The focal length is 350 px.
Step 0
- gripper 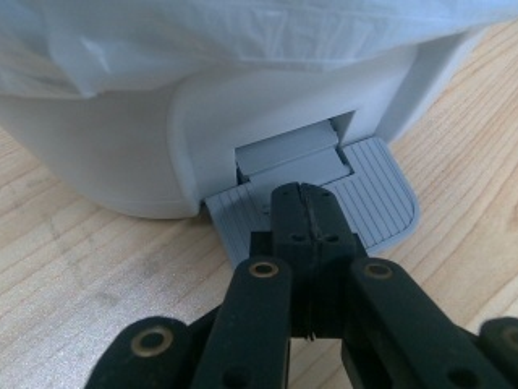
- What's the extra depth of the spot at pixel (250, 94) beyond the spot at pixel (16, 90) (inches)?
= 1.3
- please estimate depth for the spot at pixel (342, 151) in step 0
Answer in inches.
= 4.5
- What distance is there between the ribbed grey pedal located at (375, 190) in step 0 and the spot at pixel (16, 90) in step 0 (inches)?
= 3.8
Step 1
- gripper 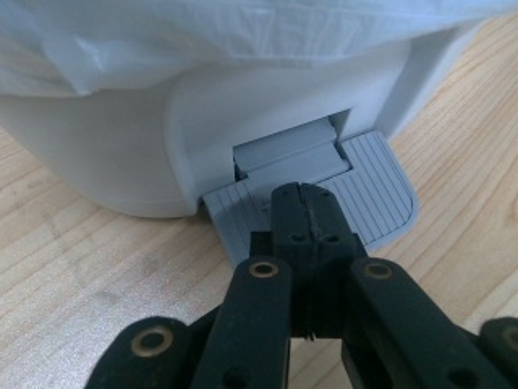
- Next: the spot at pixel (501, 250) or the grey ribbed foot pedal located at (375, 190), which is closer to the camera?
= grey ribbed foot pedal located at (375, 190)
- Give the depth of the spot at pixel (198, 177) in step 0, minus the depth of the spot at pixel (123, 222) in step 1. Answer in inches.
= -0.9
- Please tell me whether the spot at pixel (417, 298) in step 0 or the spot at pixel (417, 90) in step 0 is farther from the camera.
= spot at pixel (417, 90) in step 0
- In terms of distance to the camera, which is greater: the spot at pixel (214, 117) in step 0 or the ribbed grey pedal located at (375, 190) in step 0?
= ribbed grey pedal located at (375, 190) in step 0
